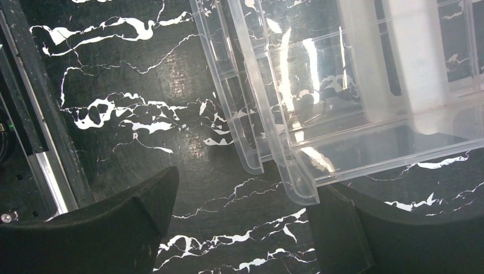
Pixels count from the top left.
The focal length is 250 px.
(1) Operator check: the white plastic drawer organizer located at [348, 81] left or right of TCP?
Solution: right
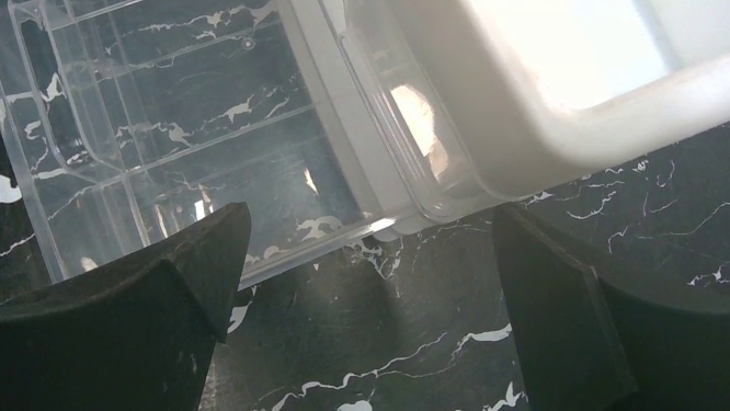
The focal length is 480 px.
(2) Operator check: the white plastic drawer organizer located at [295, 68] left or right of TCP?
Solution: left
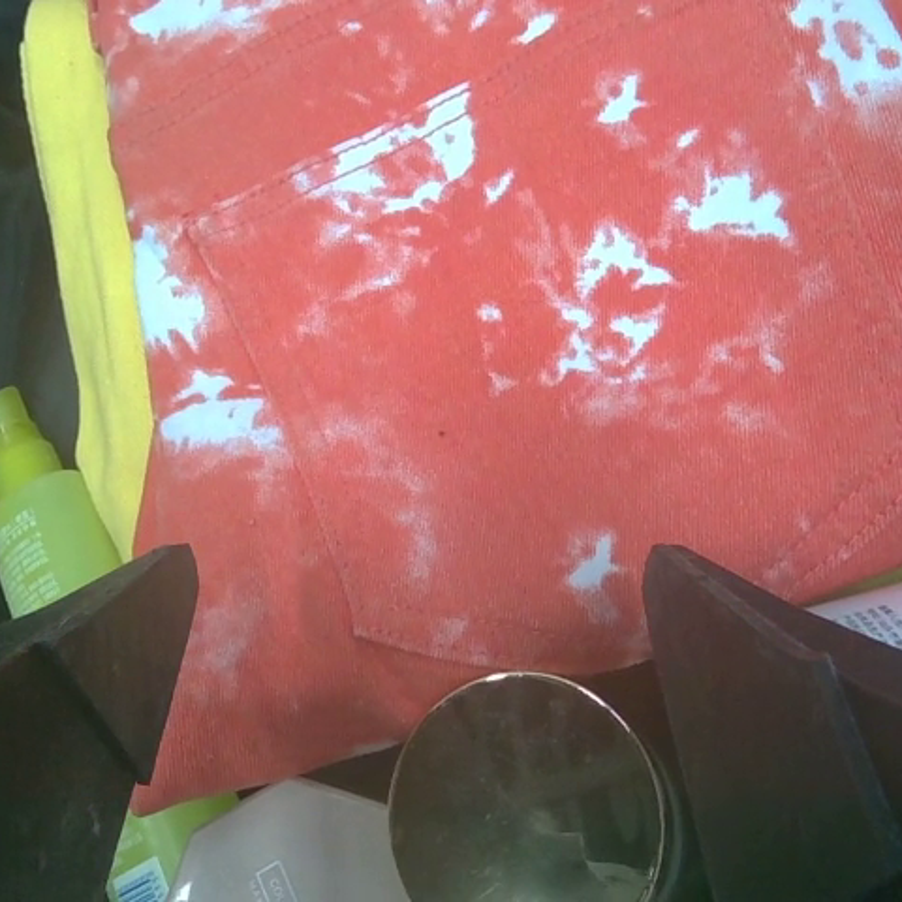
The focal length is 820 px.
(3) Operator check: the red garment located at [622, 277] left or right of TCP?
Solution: right
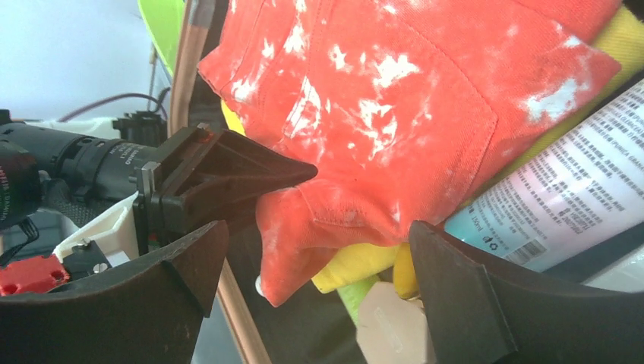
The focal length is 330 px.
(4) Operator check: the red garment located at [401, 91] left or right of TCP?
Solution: right
